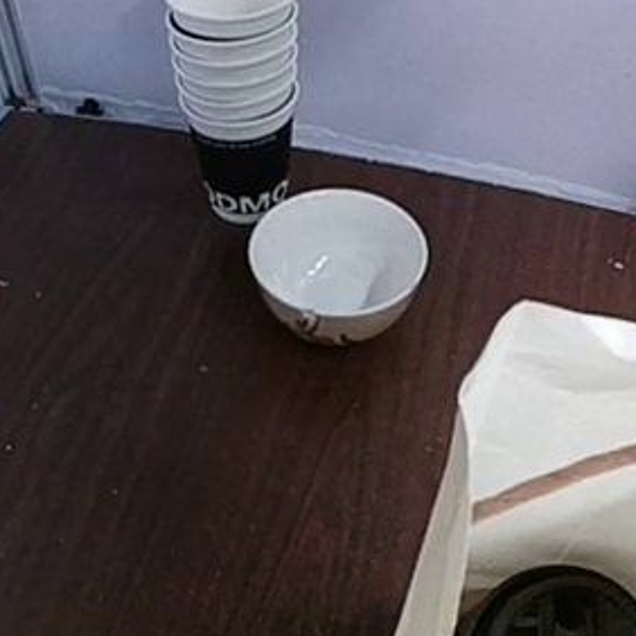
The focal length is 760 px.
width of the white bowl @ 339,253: 4.5 in.
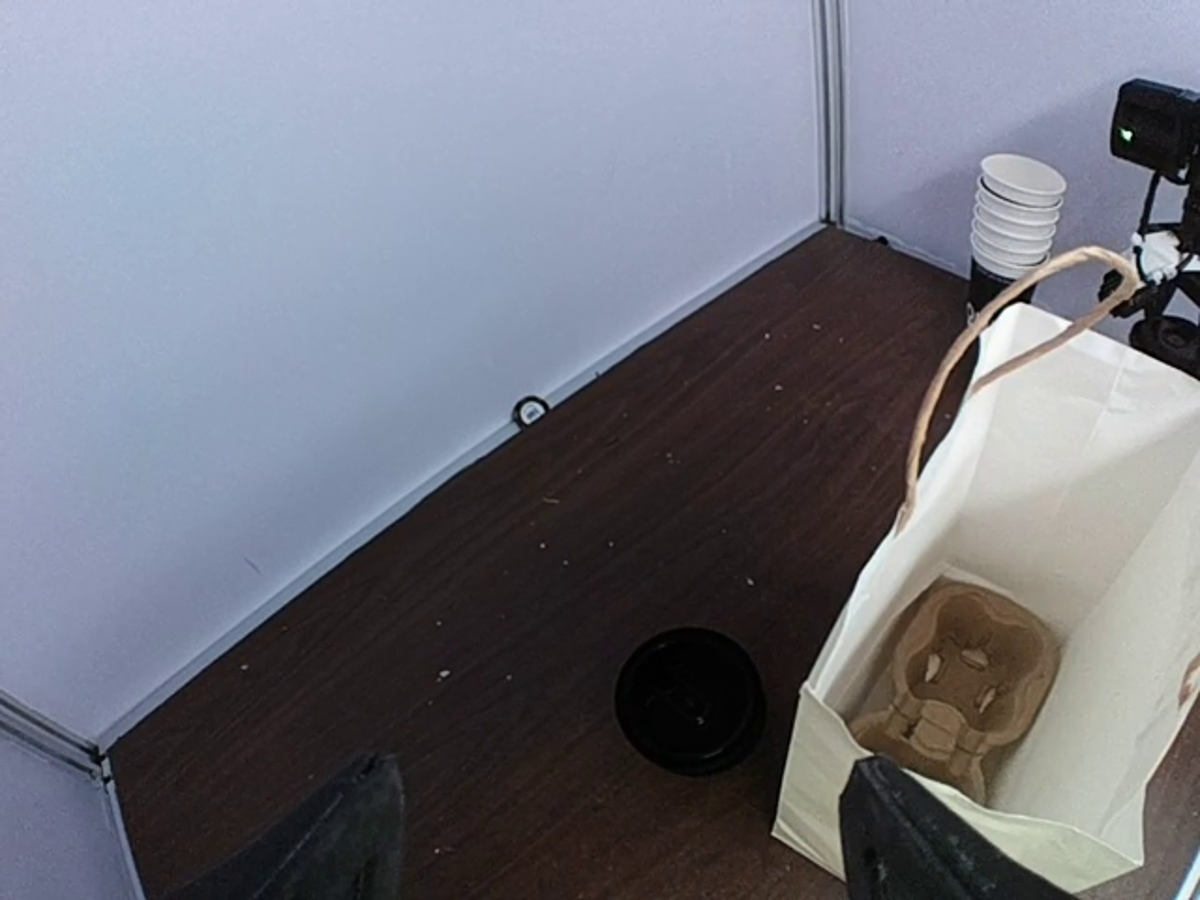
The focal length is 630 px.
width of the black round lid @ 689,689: 3.6 in.
